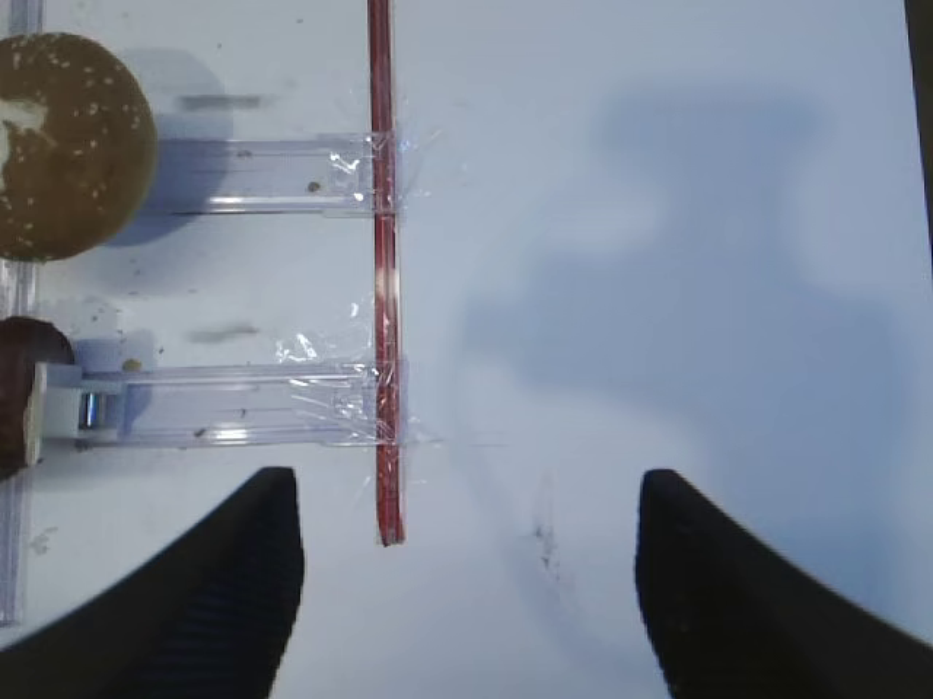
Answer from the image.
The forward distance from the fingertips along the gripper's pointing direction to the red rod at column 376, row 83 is 0.264 meters.
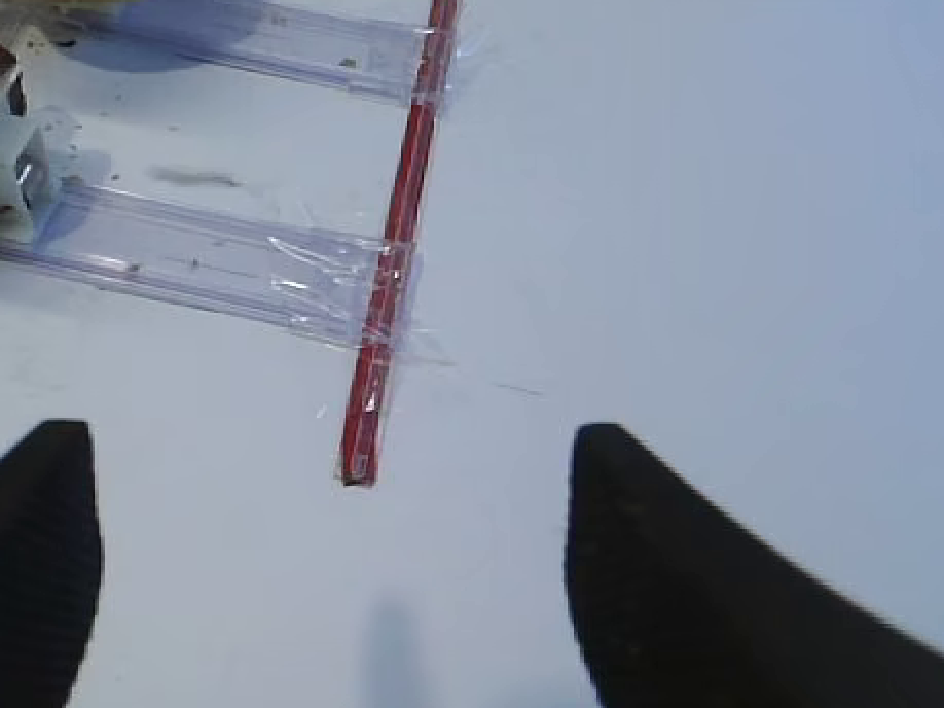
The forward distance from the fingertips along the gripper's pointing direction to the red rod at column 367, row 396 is 0.172 meters.
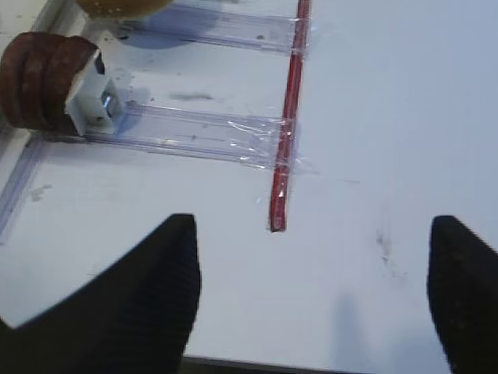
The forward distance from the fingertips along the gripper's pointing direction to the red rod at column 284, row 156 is 0.215 meters.
